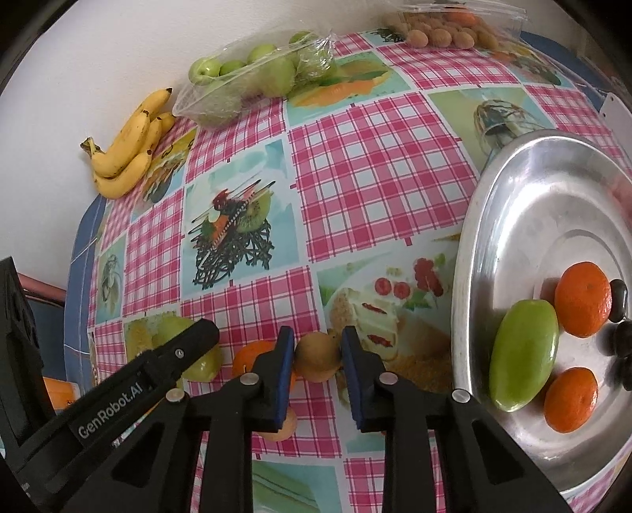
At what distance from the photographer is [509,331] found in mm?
83

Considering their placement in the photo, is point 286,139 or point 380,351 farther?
point 286,139

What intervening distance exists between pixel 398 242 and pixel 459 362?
0.08m

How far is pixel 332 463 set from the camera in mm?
116

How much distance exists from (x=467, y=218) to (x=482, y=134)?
0.10 metres

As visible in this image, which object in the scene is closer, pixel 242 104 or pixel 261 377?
pixel 261 377

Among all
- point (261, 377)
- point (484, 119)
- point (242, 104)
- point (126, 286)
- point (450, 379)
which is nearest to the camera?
point (261, 377)

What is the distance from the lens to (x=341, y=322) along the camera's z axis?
0.14 metres

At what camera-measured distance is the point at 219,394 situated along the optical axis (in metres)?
0.07

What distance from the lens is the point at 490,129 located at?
12.5 centimetres

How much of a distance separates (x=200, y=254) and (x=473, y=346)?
0.20 meters

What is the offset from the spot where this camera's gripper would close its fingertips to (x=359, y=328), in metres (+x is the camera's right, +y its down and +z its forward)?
(0.024, -0.004, 0.003)

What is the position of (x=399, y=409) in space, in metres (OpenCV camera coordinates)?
(0.025, 0.041, 0.061)

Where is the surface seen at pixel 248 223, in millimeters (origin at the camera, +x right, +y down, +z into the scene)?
(-51, -36, 179)

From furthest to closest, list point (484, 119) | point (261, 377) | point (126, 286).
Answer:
point (126, 286) > point (484, 119) > point (261, 377)

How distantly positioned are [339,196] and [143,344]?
9.33 inches

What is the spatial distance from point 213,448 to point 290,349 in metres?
0.06

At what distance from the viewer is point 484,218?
0.304ft

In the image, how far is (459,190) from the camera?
0.13 m

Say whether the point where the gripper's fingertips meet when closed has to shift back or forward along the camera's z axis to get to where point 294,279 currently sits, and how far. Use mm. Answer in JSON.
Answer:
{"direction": "forward", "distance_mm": 25}

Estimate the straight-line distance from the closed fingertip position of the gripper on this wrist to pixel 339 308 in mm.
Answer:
22

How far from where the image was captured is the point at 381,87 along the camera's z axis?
0.541ft

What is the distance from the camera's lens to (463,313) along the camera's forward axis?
3.39 inches

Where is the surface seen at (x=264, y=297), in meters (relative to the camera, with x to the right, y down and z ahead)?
(-0.034, 0.018, 0.158)

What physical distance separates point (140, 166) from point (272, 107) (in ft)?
0.74

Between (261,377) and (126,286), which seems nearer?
(261,377)

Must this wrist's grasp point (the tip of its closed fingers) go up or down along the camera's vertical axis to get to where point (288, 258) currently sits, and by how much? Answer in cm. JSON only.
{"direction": "up", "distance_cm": 4.5}
